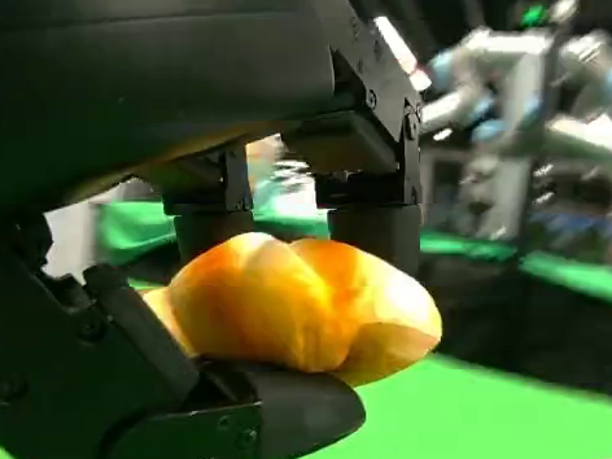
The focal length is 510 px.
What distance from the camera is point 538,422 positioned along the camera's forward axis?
33.0 cm

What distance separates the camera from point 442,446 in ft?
0.892

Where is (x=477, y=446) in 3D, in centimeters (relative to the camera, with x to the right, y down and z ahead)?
(9.7, 12.4, 27.8)

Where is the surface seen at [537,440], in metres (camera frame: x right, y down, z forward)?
(0.142, 0.130, 0.298)

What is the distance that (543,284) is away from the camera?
2.492ft

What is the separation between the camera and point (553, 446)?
291 millimetres

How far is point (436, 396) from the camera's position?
1.194 feet

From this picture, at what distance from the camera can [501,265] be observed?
79.8cm

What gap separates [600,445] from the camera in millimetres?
301

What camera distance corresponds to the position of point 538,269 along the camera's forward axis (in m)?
0.775

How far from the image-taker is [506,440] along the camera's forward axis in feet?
0.957
